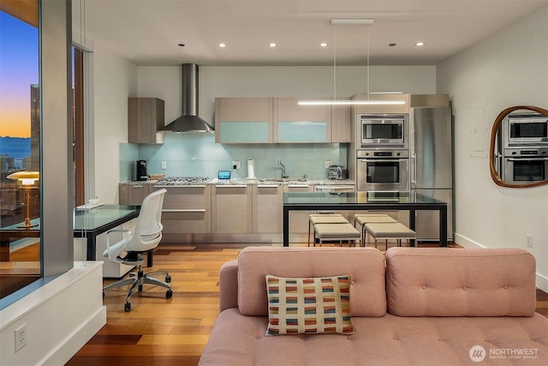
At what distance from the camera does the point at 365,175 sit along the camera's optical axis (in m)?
5.59

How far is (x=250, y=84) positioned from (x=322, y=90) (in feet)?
3.52

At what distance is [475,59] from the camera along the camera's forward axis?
4961 millimetres

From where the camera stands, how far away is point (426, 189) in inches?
218

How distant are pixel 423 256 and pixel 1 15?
2474mm

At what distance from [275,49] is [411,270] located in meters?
3.77

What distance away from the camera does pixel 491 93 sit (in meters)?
4.58

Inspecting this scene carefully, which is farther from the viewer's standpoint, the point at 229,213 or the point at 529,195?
the point at 229,213

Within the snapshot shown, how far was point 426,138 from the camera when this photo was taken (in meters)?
5.54

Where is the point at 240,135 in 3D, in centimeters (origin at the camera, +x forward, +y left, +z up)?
(590, 48, 67)

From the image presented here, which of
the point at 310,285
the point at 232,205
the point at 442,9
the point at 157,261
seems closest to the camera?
the point at 310,285

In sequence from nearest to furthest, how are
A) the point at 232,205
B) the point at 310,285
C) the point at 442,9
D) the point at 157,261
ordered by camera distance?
the point at 310,285
the point at 442,9
the point at 157,261
the point at 232,205

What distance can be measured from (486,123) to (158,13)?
12.0 feet

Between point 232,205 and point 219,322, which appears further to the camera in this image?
point 232,205

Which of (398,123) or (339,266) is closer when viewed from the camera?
(339,266)

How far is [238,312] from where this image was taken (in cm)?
218

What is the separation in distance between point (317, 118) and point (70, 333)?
4.20 m

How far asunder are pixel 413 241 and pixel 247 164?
299 cm

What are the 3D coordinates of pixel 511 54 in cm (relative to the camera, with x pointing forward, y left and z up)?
(421, -241, 130)

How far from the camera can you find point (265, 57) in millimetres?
5652

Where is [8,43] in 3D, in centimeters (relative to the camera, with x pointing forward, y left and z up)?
(217, 139, 73)

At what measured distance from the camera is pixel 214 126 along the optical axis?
6.22 metres

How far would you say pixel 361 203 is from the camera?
335cm
